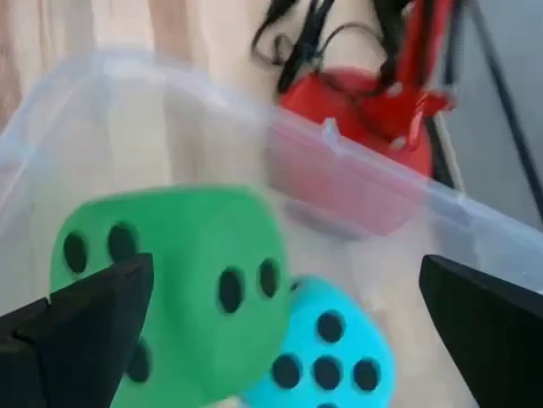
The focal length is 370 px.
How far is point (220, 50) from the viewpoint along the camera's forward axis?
311 mm

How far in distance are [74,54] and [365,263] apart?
0.28 meters

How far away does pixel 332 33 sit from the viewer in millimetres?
344

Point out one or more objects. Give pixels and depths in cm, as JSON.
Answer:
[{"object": "cyan die", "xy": [316, 345], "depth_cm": 19.3}, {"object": "green die", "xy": [169, 288], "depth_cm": 12.0}]

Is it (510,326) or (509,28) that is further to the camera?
(509,28)

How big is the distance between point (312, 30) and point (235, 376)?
0.29 meters

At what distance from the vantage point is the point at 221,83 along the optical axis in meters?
0.30

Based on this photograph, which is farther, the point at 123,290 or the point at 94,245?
the point at 94,245

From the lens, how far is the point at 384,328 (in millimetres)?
302

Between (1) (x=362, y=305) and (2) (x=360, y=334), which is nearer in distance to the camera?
(2) (x=360, y=334)

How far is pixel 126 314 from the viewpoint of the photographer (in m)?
0.09

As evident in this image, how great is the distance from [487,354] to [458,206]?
0.09 m

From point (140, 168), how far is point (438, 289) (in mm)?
223

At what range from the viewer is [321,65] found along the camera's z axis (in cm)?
30.9

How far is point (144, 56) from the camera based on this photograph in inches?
11.32

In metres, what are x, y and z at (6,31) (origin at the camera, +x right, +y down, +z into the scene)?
(-0.193, -0.126, 0.257)

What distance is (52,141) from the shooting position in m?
0.25

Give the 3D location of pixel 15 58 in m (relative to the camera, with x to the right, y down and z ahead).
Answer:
(-0.185, -0.105, 0.255)
